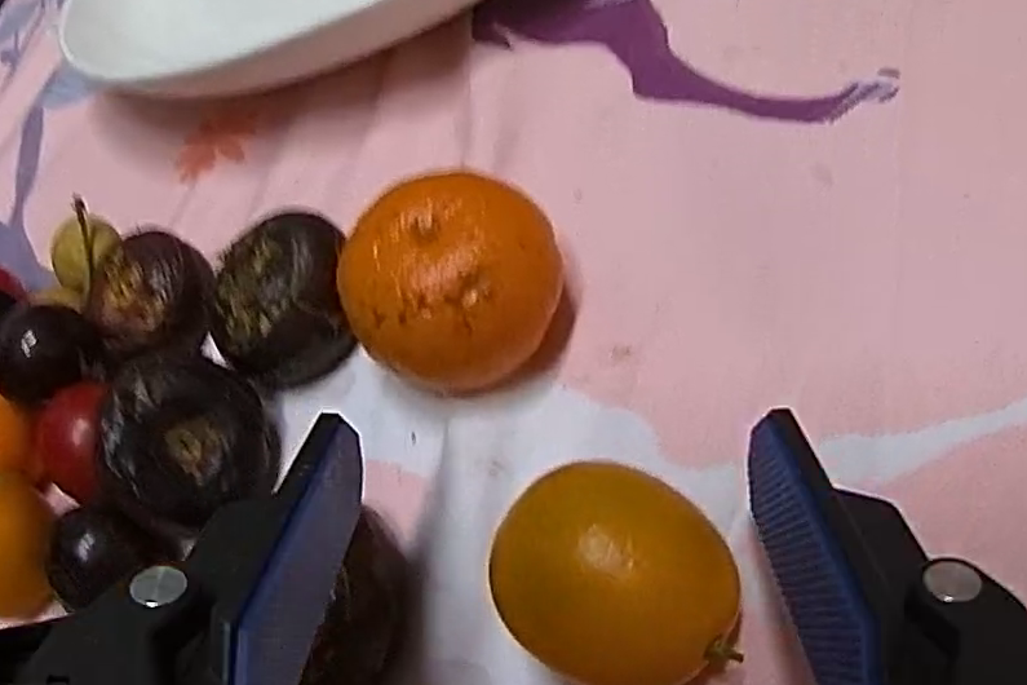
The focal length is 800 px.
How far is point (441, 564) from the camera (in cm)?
14.2
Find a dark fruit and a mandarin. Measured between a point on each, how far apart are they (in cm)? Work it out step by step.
Dark fruit: at (280, 323), depth ≈ 16.5 cm
Mandarin: at (452, 272), depth ≈ 14.5 cm
Difference across the image ≈ 4.3 cm
Depth difference = 16.5 − 14.5 = 2.0 cm
Total distance = √(difference across the image² + depth difference²) = √(4.3² + 2.0²) = 4.7 cm
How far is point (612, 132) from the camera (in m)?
0.196
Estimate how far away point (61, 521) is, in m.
0.141
